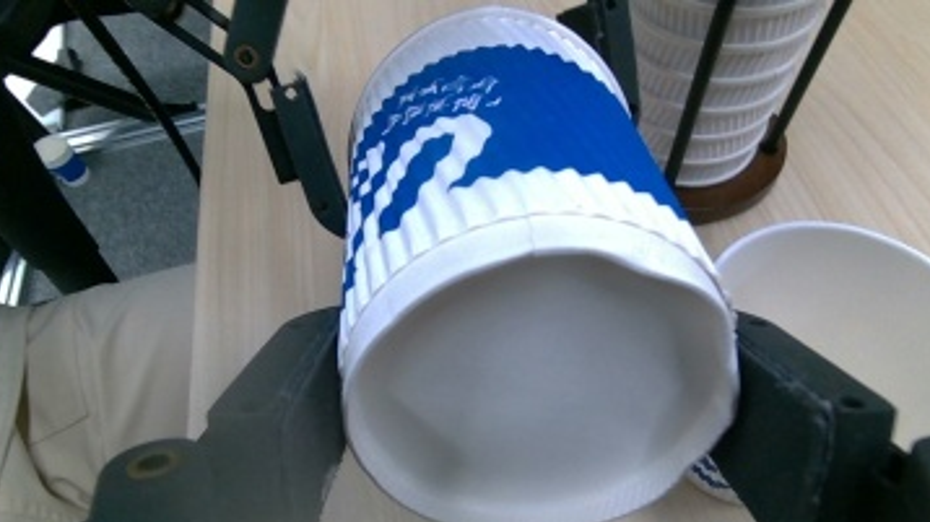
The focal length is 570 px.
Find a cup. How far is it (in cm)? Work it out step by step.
Position in the image: (541, 364)
Opposite edges: (344, 271), (713, 271)
Apparent size = 713 - 344 = 369 px
Actual size: about 5.0 cm
Distance = focal length * actual size / apparent size = 570 * 5.0 / 369 = 7.7 cm
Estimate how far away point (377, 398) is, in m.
0.078
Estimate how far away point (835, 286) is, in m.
0.188
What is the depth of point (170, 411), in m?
0.352
